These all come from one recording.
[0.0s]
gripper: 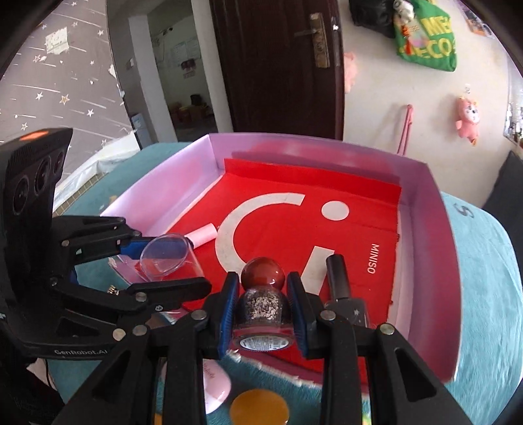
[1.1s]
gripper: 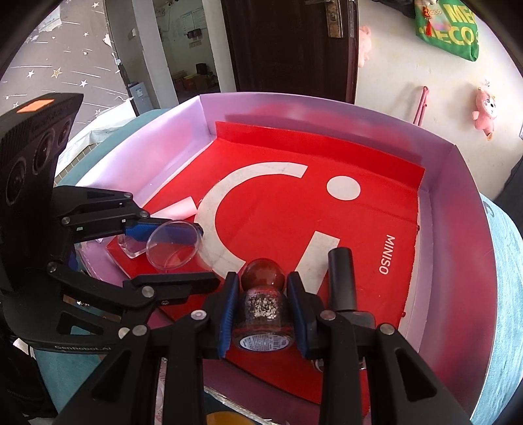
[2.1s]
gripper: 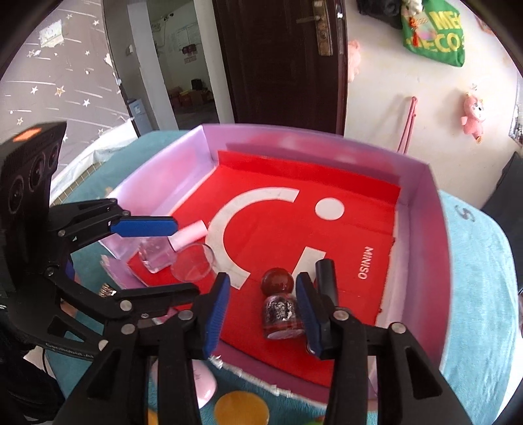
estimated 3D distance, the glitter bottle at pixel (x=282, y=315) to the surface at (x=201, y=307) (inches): 2.5
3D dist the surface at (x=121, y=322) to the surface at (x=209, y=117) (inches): 133.1
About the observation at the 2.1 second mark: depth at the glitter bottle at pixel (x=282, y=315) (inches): 4.9
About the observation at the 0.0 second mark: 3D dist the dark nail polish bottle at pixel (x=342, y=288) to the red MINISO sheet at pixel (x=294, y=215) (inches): 4.3
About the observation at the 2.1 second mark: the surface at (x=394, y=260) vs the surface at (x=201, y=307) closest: surface at (x=201, y=307)
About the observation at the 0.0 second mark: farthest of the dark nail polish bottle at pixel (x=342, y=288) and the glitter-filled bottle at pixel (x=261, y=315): dark nail polish bottle
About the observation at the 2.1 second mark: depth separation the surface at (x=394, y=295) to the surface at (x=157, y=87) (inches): 56.9
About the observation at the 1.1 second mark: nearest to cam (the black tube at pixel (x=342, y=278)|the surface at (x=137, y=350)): surface at (x=137, y=350)
